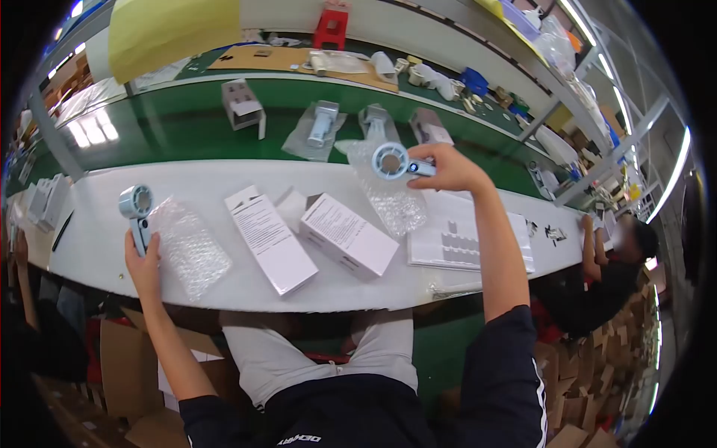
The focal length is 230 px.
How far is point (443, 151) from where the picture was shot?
33.1cm

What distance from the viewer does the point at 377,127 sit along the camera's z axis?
23.24 inches

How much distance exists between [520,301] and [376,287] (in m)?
0.26

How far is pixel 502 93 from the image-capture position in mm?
3631

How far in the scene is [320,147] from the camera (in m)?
0.54

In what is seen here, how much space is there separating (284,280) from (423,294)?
0.940 feet

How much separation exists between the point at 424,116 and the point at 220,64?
841 millimetres

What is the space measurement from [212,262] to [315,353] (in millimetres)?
743

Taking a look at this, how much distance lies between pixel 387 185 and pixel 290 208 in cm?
18.7

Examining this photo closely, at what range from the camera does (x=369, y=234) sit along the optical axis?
15.16 inches

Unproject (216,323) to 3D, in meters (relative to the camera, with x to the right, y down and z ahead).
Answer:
(-0.419, 0.300, 0.581)

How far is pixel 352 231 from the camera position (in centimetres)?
37.9

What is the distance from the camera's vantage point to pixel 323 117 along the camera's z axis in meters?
0.55

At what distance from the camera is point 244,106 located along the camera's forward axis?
46.8cm

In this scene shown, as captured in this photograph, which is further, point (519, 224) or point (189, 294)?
point (519, 224)

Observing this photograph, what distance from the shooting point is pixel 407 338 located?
647 millimetres

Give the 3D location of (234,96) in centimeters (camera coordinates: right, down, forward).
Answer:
(-31.0, -35.1, 48.1)

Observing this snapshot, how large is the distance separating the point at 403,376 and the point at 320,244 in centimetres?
41.4

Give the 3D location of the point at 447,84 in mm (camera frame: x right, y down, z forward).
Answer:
(470, -701, 888)
